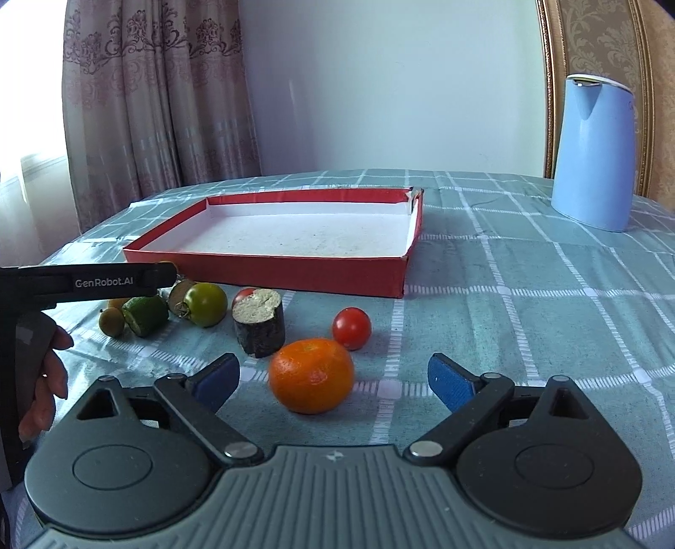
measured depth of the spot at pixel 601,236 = 0.31 m.
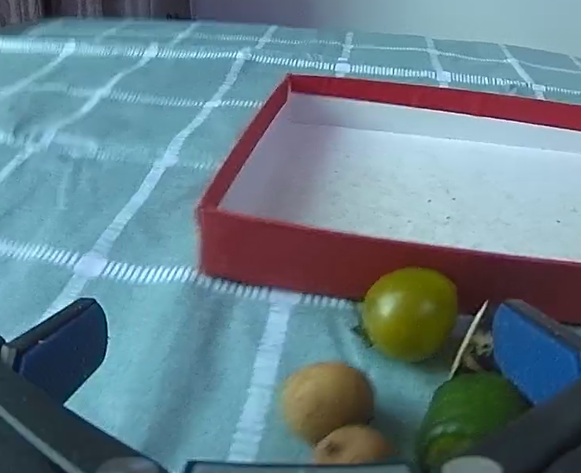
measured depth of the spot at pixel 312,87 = 0.39 m.
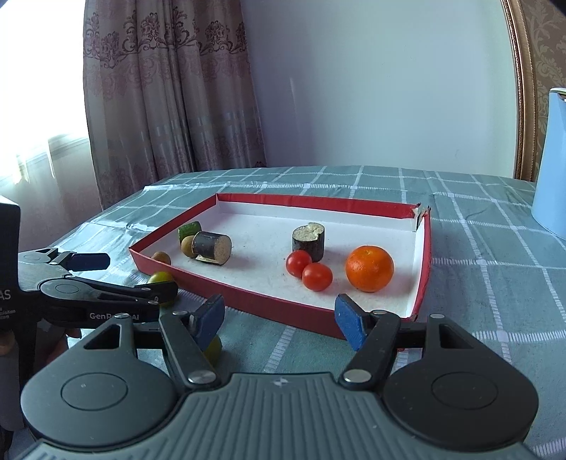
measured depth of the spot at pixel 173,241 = 0.35 m.
